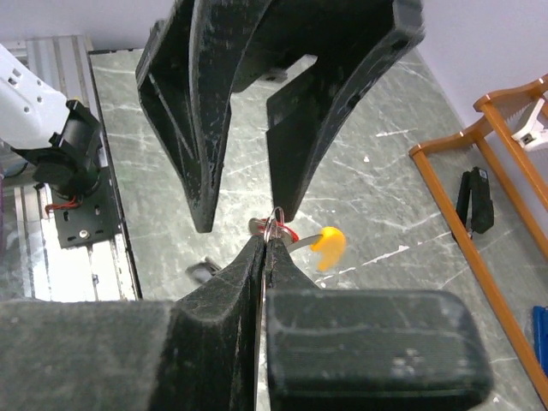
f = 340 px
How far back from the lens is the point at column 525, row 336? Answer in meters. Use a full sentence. In camera coordinates, the point at column 525, row 336 has a depth of 0.562 meters.
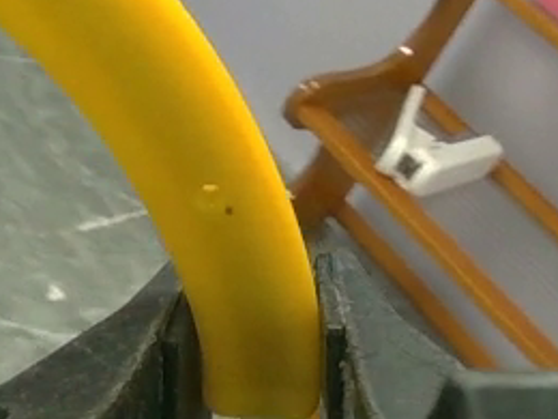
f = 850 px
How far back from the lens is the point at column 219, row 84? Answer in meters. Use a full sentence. In camera coordinates, the point at column 219, row 84 has a depth of 0.100 meters.
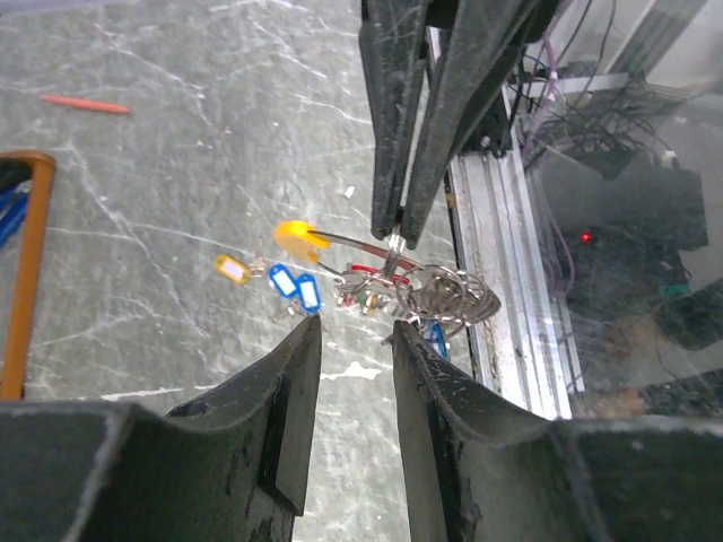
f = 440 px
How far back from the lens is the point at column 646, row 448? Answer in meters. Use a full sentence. In camera coordinates, the point at column 646, row 448 has a depth of 0.034 meters.
